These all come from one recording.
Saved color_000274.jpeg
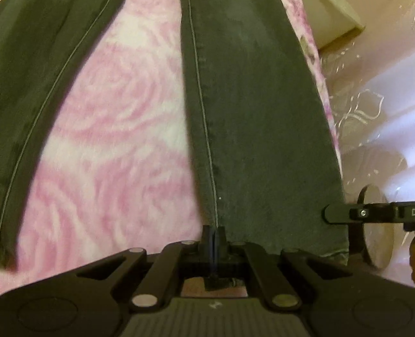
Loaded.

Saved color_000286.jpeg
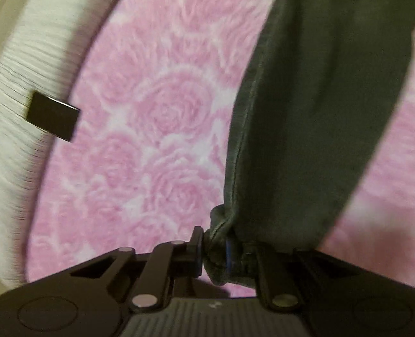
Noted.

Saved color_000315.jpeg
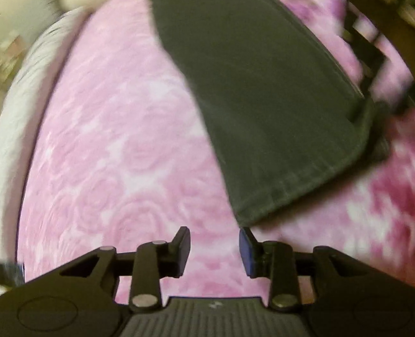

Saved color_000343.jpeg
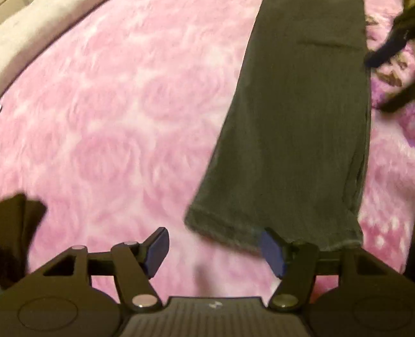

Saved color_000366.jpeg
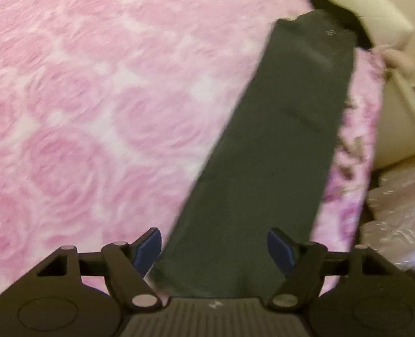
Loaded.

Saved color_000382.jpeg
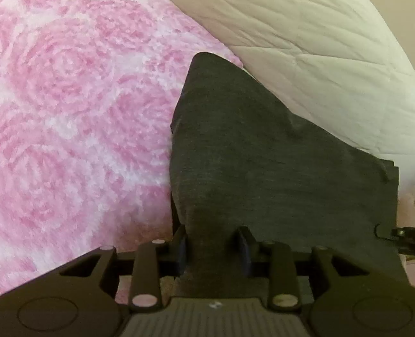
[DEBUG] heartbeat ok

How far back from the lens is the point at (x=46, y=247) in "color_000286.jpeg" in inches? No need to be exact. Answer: 17 inches.
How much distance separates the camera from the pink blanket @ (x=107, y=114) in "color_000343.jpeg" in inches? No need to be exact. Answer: 12 inches.
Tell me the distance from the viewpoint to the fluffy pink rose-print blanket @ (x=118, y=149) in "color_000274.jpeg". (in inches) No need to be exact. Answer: 7 inches.
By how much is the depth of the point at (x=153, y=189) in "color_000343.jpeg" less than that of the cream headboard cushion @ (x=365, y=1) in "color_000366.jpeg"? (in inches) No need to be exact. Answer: 23 inches.
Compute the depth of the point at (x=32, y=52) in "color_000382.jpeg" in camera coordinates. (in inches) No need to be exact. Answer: 8 inches.
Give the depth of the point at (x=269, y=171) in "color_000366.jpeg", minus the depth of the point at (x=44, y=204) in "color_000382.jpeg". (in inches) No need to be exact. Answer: 5 inches.
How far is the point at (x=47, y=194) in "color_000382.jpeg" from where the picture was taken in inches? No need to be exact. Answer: 7 inches.
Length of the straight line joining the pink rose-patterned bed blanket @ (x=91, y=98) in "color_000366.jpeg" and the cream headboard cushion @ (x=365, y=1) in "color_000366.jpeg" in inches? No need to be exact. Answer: 55 inches.
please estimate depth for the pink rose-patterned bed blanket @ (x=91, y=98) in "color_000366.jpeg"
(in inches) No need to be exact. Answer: 11 inches.
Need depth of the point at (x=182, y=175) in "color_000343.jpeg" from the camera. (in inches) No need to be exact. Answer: 9 inches.
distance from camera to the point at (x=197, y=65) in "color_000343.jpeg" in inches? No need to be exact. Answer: 13 inches.
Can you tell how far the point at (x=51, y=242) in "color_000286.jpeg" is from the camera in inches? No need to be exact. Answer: 17 inches.
